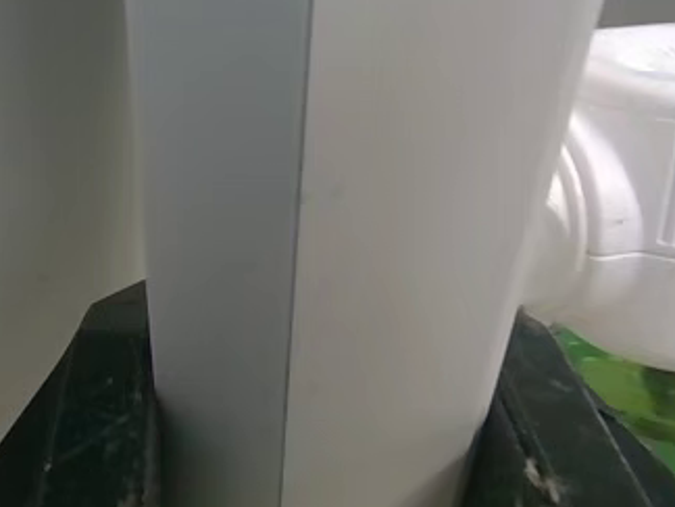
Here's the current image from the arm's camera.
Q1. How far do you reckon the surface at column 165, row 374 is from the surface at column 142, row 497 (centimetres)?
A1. Around 1.0 cm, point to point.

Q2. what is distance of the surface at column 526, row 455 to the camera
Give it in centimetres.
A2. 6.5 cm, roughly.

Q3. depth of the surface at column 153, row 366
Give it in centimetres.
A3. I'd say 7.0 cm.

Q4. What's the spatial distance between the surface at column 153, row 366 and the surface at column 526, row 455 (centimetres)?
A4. ~3.1 cm

